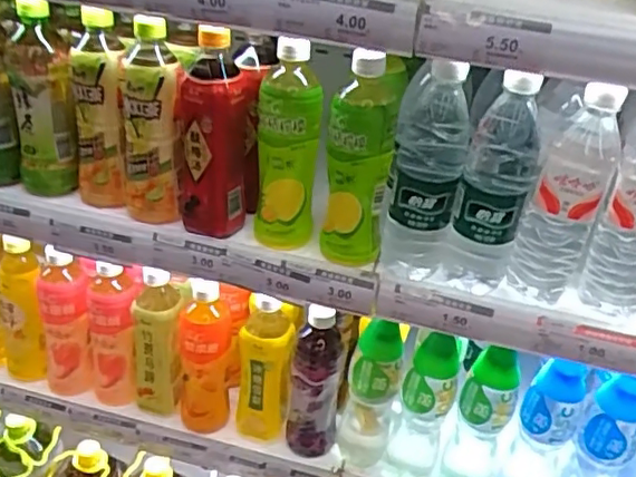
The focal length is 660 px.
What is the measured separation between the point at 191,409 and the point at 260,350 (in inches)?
5.96

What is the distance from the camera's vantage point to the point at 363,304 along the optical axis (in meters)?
0.69

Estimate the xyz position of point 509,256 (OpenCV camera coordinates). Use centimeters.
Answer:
(19.7, 1.9, 67.8)

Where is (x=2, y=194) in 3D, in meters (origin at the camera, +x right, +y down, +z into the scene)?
(-0.368, -0.051, 0.771)

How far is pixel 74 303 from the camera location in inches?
33.56

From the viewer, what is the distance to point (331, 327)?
2.568ft

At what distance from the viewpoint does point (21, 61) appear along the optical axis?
2.290 ft

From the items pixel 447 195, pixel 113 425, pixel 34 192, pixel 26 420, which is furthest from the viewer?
pixel 26 420

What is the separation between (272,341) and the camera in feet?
2.61

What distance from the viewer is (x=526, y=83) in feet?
1.87

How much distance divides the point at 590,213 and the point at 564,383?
0.21 m

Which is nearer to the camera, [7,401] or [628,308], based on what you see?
[628,308]

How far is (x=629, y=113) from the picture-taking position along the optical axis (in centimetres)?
65.4

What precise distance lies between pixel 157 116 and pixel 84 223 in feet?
0.53

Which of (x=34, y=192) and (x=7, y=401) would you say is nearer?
(x=34, y=192)

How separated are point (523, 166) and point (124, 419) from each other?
62.0cm

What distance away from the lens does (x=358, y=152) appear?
63.5 centimetres

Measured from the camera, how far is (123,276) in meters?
0.87

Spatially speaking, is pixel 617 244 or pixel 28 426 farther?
pixel 28 426

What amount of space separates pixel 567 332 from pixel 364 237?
0.723 feet

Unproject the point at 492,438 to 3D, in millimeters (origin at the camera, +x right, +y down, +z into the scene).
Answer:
(210, 241, 794)

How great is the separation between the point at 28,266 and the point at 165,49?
37.5cm

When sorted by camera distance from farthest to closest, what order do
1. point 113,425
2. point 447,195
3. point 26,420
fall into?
point 26,420 → point 113,425 → point 447,195
